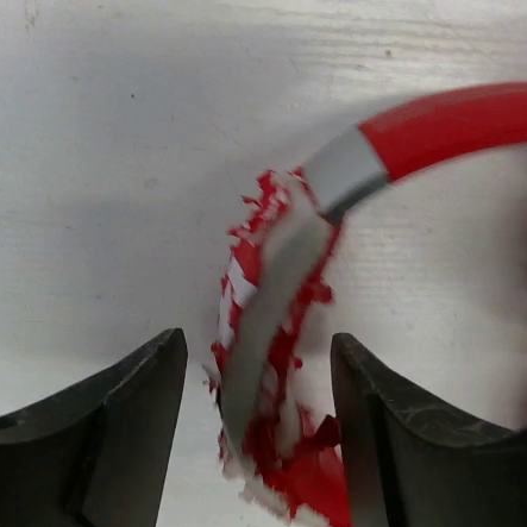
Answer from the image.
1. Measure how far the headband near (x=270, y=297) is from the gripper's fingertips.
0.044 m in a straight line.
